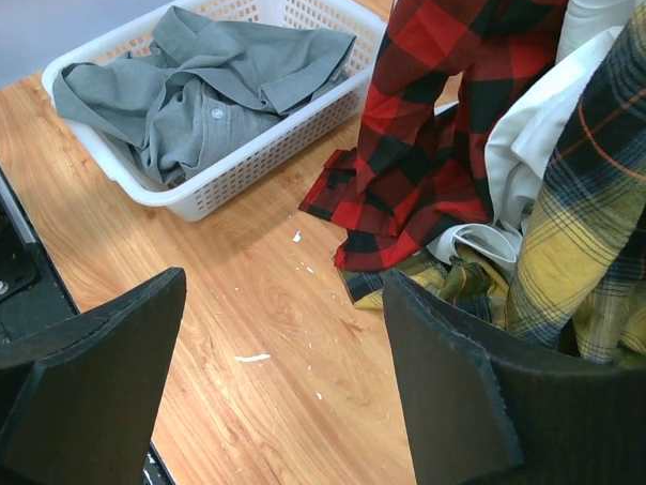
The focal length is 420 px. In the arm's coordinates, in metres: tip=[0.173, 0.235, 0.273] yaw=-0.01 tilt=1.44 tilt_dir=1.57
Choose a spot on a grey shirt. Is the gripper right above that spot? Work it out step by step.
Grey shirt: at (214, 82)
Going straight down, the gripper lands at: (301, 406)
Offset right in the image: about -0.090 m
Offset up in the image: about 0.297 m
Image right, in the arm's axes = (cos(yaw), sin(yaw)) = (cos(-0.01), sin(-0.01)) = (1.000, -0.010)
Image up, in the arm's axes = (-sin(yaw), cos(yaw)) = (0.010, 1.000)
Move = offset right * image right + offset up * image up = -0.090 * (1.000, -0.010) + 0.297 * (0.010, 1.000) = (-0.087, 0.298) m
Target = tip + move = (0.173, 0.235) + (-0.087, 0.298) = (0.086, 0.533) m
Length of the move = sqrt((-0.087)^2 + 0.298^2) = 0.310 m
Lined up (within 0.02 m)? 0.310 >= 0.02, so no
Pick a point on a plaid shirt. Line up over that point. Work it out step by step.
Plaid shirt: at (412, 182)
Going straight down, the gripper lands at: (301, 406)
Offset right in the image: about 0.113 m
Offset up in the image: about 0.200 m
Image right, in the arm's axes = (cos(yaw), sin(yaw)) = (cos(-0.01), sin(-0.01)) = (1.000, -0.010)
Image up, in the arm's axes = (-sin(yaw), cos(yaw)) = (0.010, 1.000)
Move = offset right * image right + offset up * image up = 0.113 * (1.000, -0.010) + 0.200 * (0.010, 1.000) = (0.115, 0.199) m
Target = tip + move = (0.173, 0.235) + (0.115, 0.199) = (0.288, 0.434) m
Length of the move = sqrt(0.115^2 + 0.199^2) = 0.230 m
Lined up already (within 0.02 m)? 0.230 >= 0.02, so no
